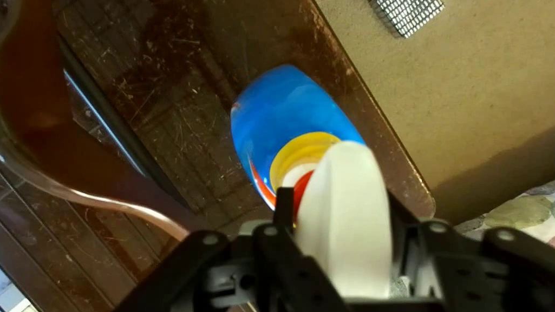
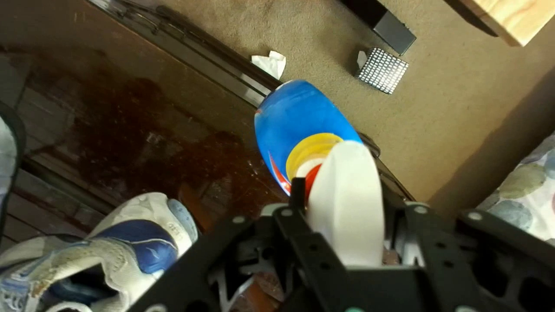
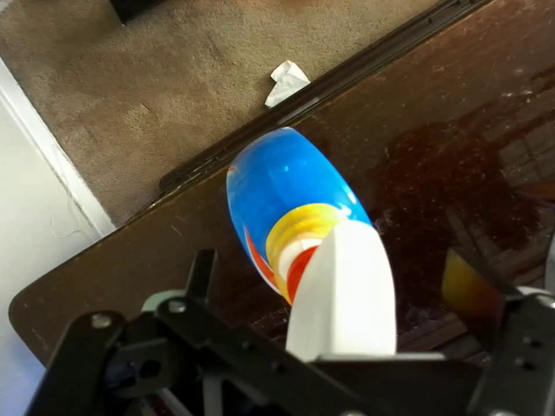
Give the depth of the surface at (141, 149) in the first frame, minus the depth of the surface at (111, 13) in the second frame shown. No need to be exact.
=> -15 centimetres
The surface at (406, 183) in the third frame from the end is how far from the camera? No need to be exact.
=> approx. 42 centimetres
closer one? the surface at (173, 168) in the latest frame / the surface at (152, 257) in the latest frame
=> the surface at (152, 257) in the latest frame
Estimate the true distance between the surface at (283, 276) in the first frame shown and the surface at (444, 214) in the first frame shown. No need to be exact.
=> approx. 134 centimetres
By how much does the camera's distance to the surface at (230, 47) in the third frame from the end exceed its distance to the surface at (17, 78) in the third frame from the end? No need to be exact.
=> approx. 21 centimetres
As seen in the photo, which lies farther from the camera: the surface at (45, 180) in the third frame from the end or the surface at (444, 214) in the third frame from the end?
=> the surface at (444, 214) in the third frame from the end
